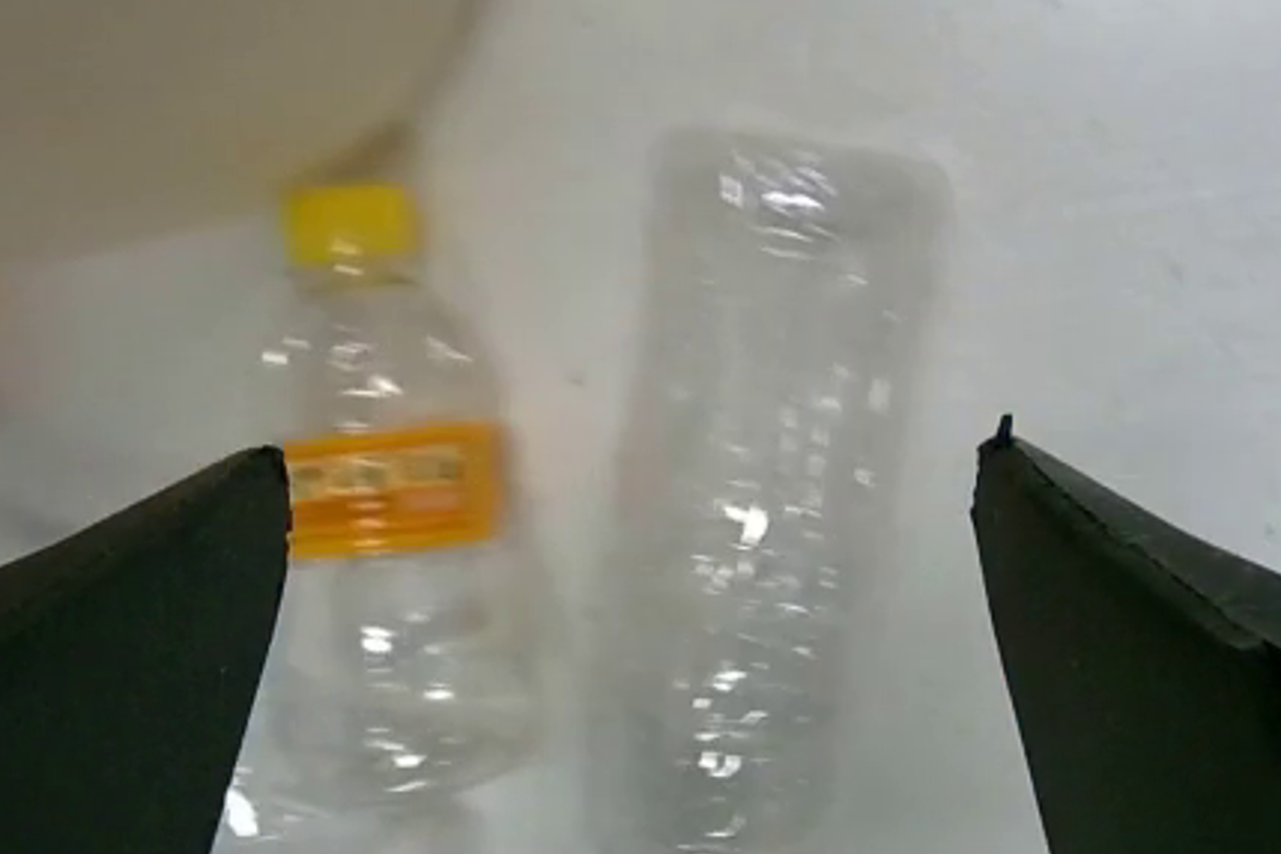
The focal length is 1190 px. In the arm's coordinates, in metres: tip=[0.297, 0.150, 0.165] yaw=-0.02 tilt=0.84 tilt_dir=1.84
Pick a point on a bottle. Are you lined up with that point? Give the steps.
Bottle: at (789, 279)
Spot straight below the gripper: (834, 350)
Offset right in the picture: about -0.010 m
Offset up in the picture: about 0.017 m
Picture right, in the arm's axes = (cos(yaw), sin(yaw)) = (cos(-0.02), sin(-0.02)) = (1.000, -0.020)
Picture up, in the arm's axes = (-sin(yaw), cos(yaw)) = (0.020, 1.000)
Move = offset right * picture right + offset up * picture up = -0.010 * (1.000, -0.020) + 0.017 * (0.020, 1.000) = (-0.010, 0.017) m
New position = tip + move = (0.297, 0.150) + (-0.010, 0.017) = (0.287, 0.167) m
Distance to move = sqrt((-0.010)^2 + 0.017^2) = 0.01972 m
Lined up (within 0.02 m)? 0.01972 < 0.02, so yes
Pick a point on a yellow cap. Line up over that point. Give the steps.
Yellow cap: at (344, 219)
Spot straight below the gripper: (834, 350)
Offset right in the picture: about -0.115 m
Offset up in the picture: about 0.034 m
Picture right, in the arm's axes = (cos(yaw), sin(yaw)) = (cos(-0.02), sin(-0.02)) = (1.000, -0.020)
Picture up, in the arm's axes = (-sin(yaw), cos(yaw)) = (0.020, 1.000)
Move = offset right * picture right + offset up * picture up = -0.115 * (1.000, -0.020) + 0.034 * (0.020, 1.000) = (-0.114, 0.036) m
New position = tip + move = (0.297, 0.150) + (-0.114, 0.036) = (0.183, 0.186) m
Distance to move = sqrt((-0.114)^2 + 0.036^2) = 0.120 m
Already lined up (within 0.02 m)? 0.120 >= 0.02, so no
